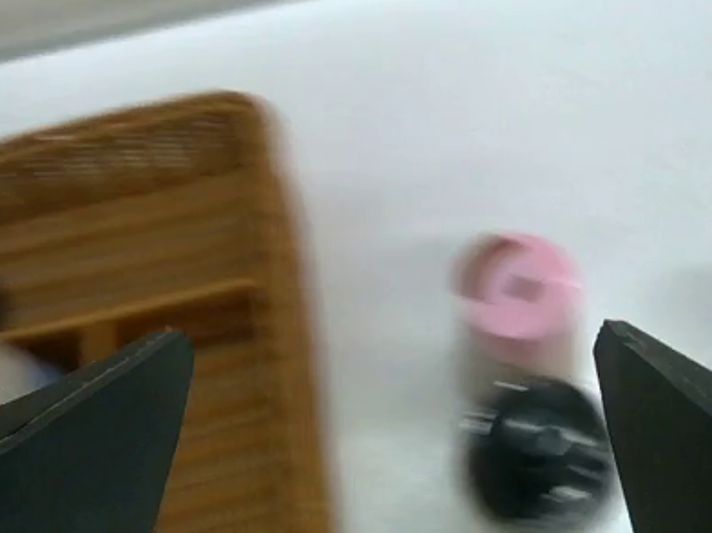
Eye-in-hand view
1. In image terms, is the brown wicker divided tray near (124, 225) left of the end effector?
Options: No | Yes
Yes
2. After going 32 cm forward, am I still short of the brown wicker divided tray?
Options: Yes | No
No
